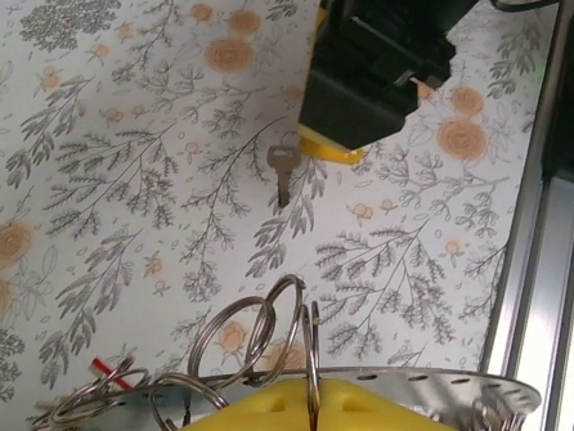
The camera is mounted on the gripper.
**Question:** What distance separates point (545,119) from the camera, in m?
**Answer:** Depth: 0.408 m.

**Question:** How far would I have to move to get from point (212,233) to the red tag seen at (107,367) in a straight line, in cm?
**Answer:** Somewhere around 10.7 cm.

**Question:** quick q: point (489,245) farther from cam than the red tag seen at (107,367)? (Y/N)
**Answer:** Y.

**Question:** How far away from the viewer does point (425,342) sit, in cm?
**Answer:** That's 31.7 cm.

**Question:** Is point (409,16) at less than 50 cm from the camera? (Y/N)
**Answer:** Y.

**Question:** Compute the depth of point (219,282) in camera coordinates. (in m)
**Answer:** The camera is 0.330 m from point (219,282).

